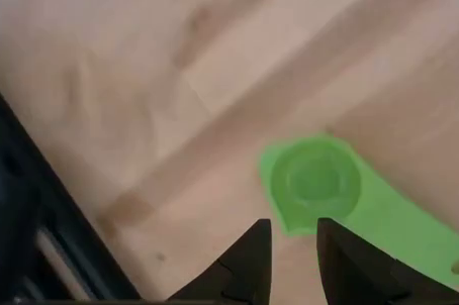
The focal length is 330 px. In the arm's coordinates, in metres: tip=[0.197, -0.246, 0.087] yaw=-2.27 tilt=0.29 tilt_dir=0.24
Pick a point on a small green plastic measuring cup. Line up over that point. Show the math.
Small green plastic measuring cup: pixel (323, 184)
Spot straight below the gripper: (317, 180)
Offset right in the picture ≈ 0.003 m
Offset up in the picture ≈ -0.002 m
Picture right, in the arm's axes = (cos(yaw), sin(yaw)) = (cos(-2.27), sin(-2.27)) = (-0.644, -0.765)
Picture up, in the arm's axes = (-sin(yaw), cos(yaw)) = (0.765, -0.644)
Move = offset right × picture right + offset up × picture up = 0.003 × (-0.644, -0.765) + (-0.002) × (0.765, -0.644) = (-0.003, -0.001) m
New position = tip + move = (0.197, -0.246) + (-0.003, -0.001) = (0.194, -0.247) m
Length of the move = √((-0.003)² + (-0.001)²) = 0.003 m
Already lined up (within 0.02 m)? 0.003 < 0.02, so yes
